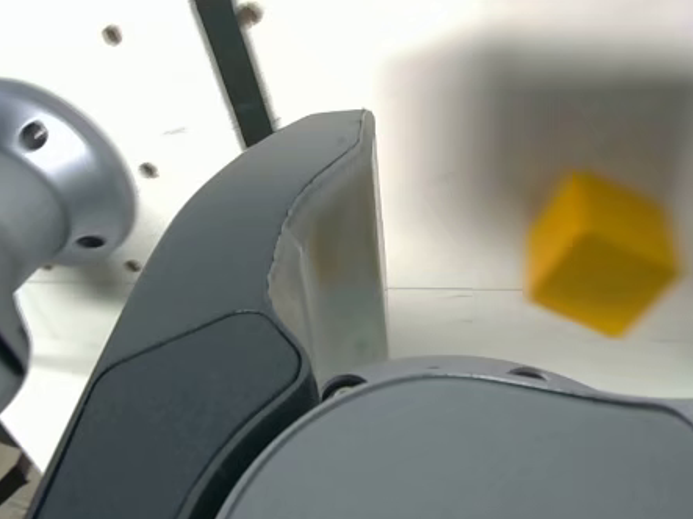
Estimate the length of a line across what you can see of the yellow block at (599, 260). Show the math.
Real size ≈ 5.5 cm
Opposite edges: (573, 318), (632, 191)
Apparent size = √((632 − 573)² + (318 − 191)²) = 140 px
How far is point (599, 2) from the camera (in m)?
0.203
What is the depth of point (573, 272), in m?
0.216
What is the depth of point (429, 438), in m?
0.056
